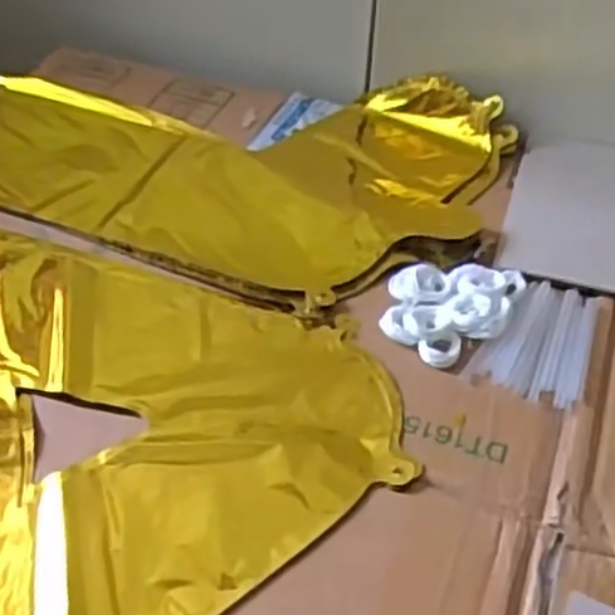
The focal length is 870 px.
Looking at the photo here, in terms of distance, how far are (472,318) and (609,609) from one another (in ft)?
0.588

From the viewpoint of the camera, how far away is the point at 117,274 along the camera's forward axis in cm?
53.6

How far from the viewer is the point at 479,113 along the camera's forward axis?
2.141 feet

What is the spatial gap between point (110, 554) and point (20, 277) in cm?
21.3

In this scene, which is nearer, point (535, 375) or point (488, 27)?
point (535, 375)

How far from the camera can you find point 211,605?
38.4cm

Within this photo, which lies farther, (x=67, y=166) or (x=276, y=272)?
(x=67, y=166)

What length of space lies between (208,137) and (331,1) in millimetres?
511

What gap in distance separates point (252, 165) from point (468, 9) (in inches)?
10.15

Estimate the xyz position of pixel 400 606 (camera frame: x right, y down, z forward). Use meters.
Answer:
(0.042, 0.136, 0.390)

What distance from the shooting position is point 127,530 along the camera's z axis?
1.327ft

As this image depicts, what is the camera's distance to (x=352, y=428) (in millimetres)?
457

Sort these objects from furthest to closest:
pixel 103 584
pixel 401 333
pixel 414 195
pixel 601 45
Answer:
pixel 601 45 → pixel 414 195 → pixel 401 333 → pixel 103 584

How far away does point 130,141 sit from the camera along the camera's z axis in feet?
2.156

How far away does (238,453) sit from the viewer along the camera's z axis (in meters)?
0.442

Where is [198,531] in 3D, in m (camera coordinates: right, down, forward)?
(-0.052, 0.106, 0.407)

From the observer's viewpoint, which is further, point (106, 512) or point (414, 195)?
point (414, 195)

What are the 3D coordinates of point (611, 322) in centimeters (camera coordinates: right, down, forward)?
(18.1, 0.9, 52.3)

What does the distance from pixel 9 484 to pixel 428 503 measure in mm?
209

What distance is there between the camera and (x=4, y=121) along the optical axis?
0.670 meters

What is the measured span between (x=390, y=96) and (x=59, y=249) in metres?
0.290

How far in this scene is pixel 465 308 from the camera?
0.513 metres

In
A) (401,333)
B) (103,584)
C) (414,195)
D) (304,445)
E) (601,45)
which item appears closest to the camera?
(103,584)
